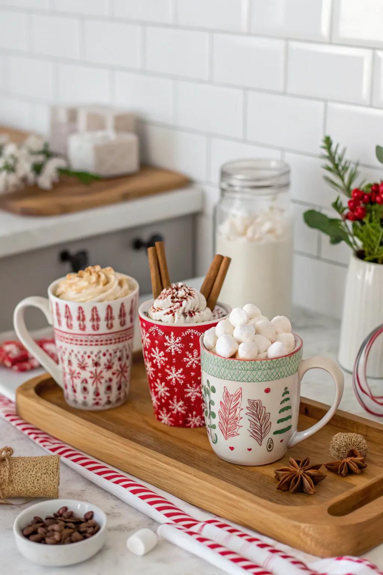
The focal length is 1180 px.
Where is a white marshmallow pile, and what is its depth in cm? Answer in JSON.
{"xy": [250, 335], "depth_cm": 102.0}
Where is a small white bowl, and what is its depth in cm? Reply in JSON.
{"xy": [59, 551], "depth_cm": 93.8}
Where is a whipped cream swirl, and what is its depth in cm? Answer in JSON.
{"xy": [94, 285], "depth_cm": 114.2}
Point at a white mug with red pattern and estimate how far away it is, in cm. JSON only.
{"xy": [85, 346], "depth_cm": 113.8}
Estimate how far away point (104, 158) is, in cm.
169.3
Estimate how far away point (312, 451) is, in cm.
108.4
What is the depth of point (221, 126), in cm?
161.5
